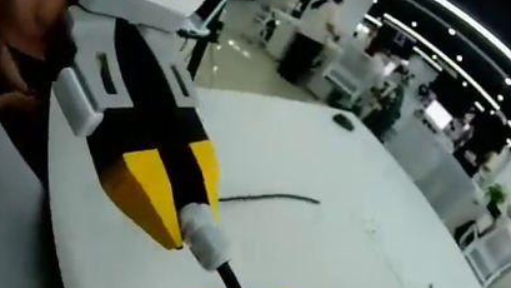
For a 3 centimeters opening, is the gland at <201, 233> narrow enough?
Yes
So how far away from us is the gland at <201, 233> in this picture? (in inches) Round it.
5 inches
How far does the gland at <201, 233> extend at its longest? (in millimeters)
32 millimeters
